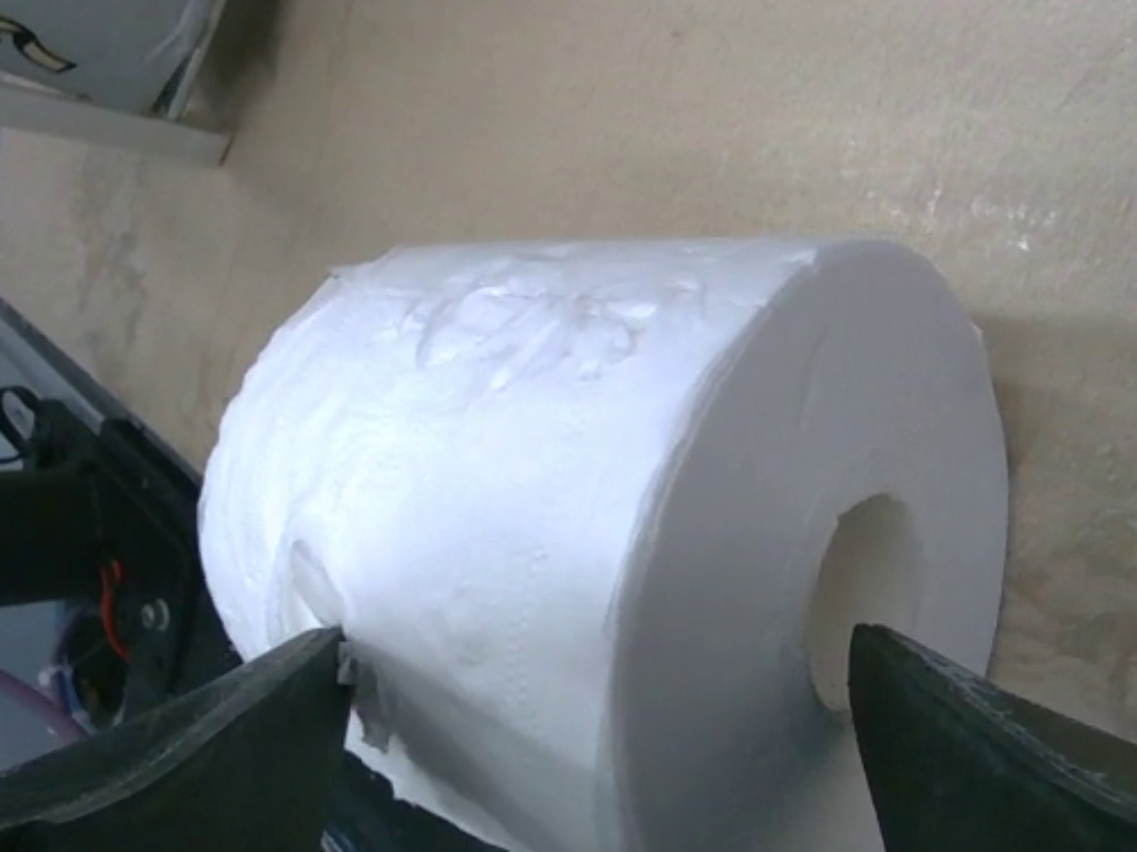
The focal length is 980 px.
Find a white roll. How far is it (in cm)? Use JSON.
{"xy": [600, 464], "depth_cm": 11.6}
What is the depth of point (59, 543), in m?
0.437
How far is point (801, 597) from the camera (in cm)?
13.4
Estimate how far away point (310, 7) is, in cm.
36.6
